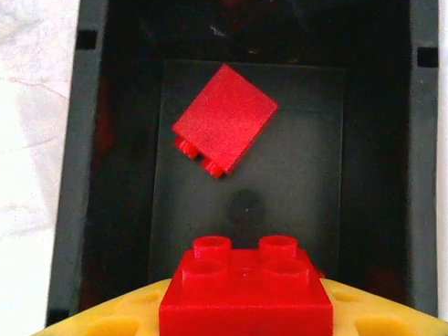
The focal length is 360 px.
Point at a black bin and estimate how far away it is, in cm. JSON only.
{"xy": [72, 173], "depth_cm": 11.3}
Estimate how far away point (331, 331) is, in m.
0.060
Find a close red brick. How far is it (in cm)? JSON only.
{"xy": [247, 328], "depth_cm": 6.1}
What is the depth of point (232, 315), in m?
0.060
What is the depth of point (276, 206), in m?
0.186
